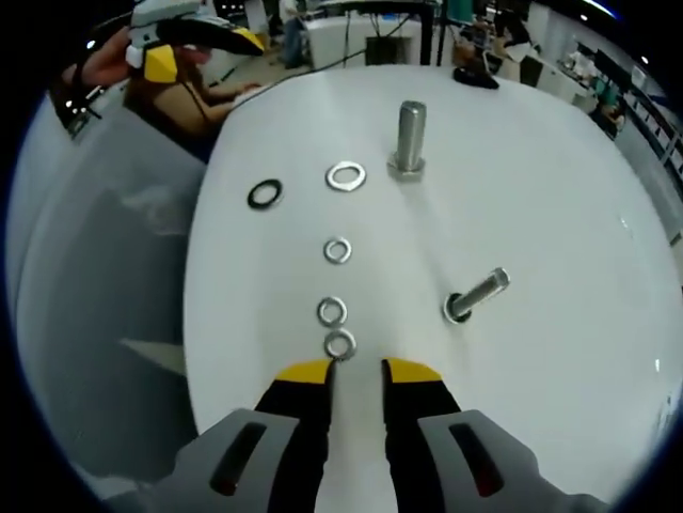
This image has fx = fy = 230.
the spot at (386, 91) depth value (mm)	267
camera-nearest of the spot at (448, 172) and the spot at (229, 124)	spot at (448, 172)
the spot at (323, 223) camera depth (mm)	168
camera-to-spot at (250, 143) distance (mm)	231
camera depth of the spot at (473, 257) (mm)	146
